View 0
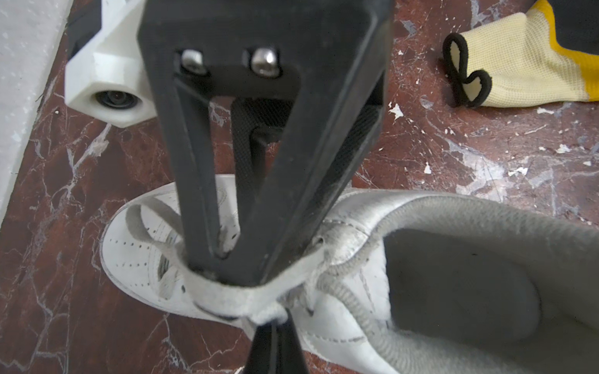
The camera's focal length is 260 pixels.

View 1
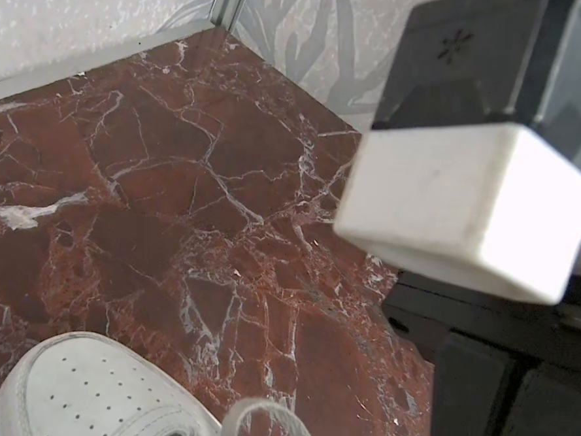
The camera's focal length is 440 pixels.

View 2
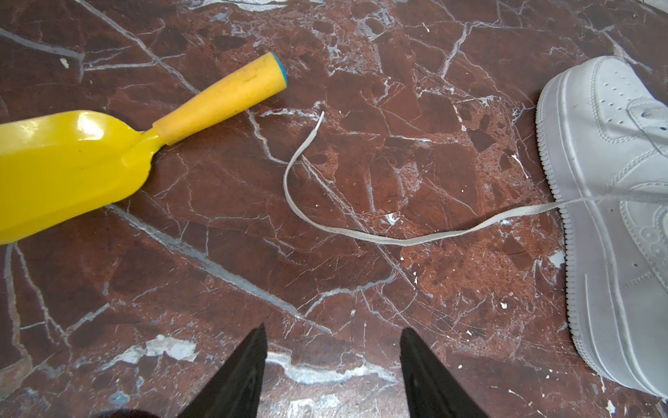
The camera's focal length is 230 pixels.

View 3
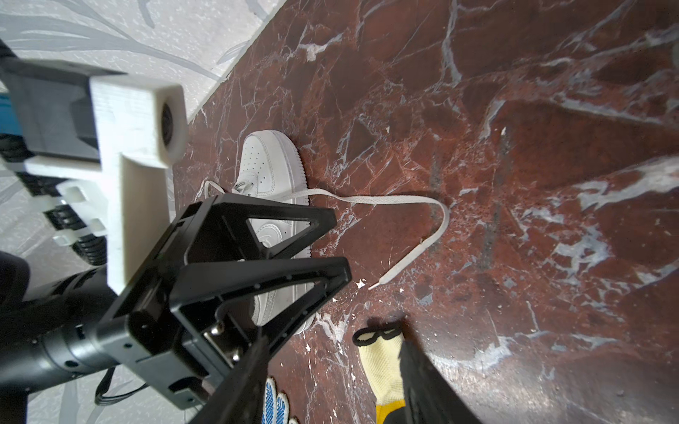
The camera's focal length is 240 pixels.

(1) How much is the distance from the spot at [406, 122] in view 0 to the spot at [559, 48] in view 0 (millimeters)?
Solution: Around 111 mm.
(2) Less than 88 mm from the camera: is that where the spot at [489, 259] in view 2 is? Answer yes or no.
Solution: No.
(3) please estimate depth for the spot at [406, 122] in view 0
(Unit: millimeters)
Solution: 217 mm from the camera.
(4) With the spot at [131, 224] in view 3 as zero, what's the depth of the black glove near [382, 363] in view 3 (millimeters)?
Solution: The gap is 148 mm.
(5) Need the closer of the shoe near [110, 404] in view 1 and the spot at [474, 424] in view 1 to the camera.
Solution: The spot at [474, 424] in view 1 is in front.
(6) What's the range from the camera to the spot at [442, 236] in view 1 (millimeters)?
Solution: Somewhere near 74 mm.
